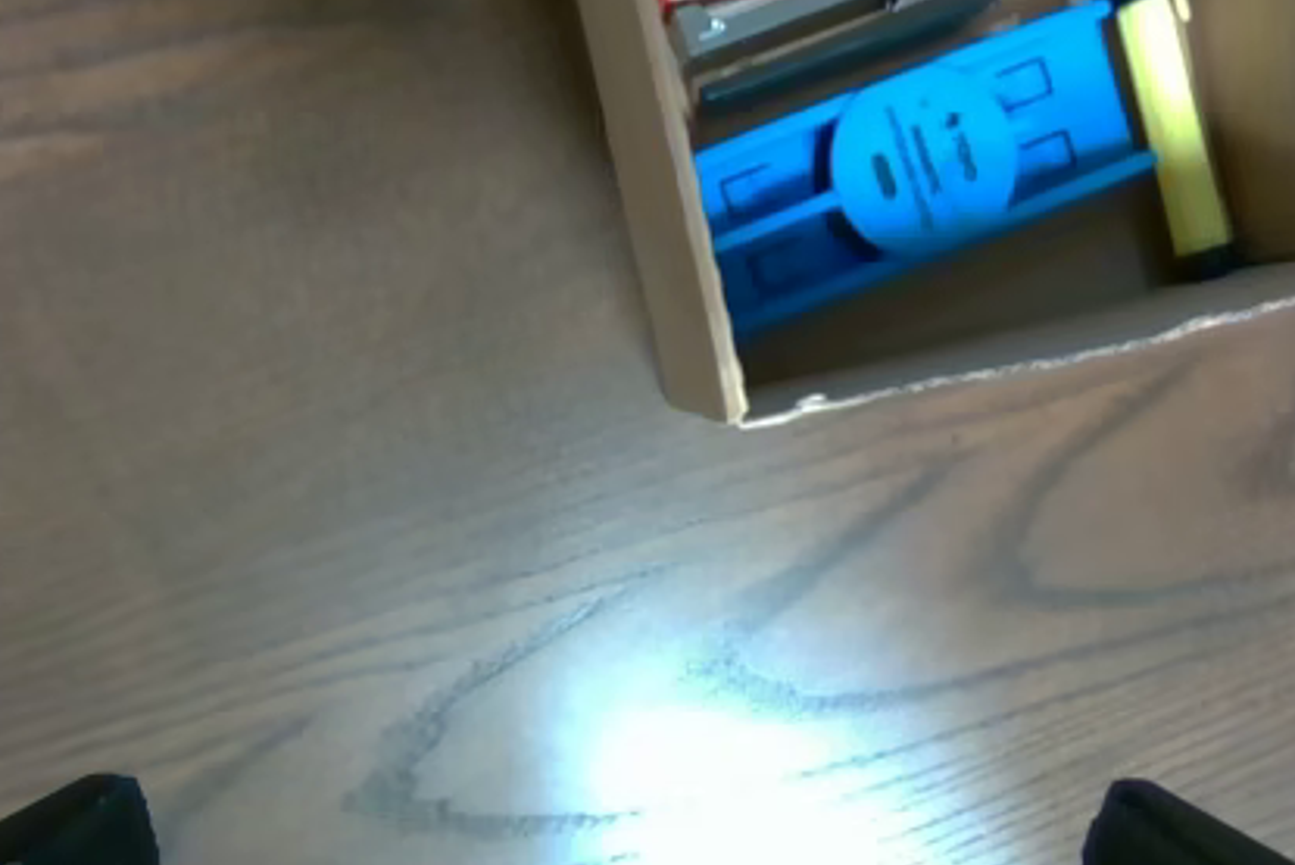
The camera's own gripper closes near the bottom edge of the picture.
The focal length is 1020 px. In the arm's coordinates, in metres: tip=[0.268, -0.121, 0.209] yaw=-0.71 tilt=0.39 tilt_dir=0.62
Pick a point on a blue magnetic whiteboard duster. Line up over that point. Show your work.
Blue magnetic whiteboard duster: at (931, 160)
Going straight down, the gripper lands at: (536, 529)
Offset right in the image ≈ 0.109 m
Offset up in the image ≈ 0.108 m
Image right, in the arm's axes = (cos(yaw), sin(yaw)) = (cos(-0.71), sin(-0.71)) = (0.758, -0.652)
Image up, in the arm's axes = (-sin(yaw), cos(yaw)) = (0.652, 0.758)
Move = offset right × image right + offset up × image up = 0.109 × (0.758, -0.652) + 0.108 × (0.652, 0.758) = (0.153, 0.011) m
Target = tip + move = (0.268, -0.121) + (0.153, 0.011) = (0.421, -0.110) m
Length of the move = √(0.153² + 0.011²) = 0.153 m
Lined up before the move (within 0.02 m)? 0.153 ≥ 0.02, so no
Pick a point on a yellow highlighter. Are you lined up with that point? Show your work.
Yellow highlighter: at (1146, 7)
Going straight down, the gripper lands at: (536, 529)
Offset right in the image ≈ 0.176 m
Offset up in the image ≈ 0.155 m
Image right, in the arm's axes = (cos(yaw), sin(yaw)) = (cos(-0.71), sin(-0.71)) = (0.758, -0.652)
Image up, in the arm's axes = (-sin(yaw), cos(yaw)) = (0.652, 0.758)
Move = offset right × image right + offset up × image up = 0.176 × (0.758, -0.652) + 0.155 × (0.652, 0.758) = (0.234, 0.003) m
Target = tip + move = (0.268, -0.121) + (0.234, 0.003) = (0.502, -0.118) m
Length of the move = √(0.234² + 0.003²) = 0.234 m
Lined up (within 0.02 m)? 0.234 ≥ 0.02, so no
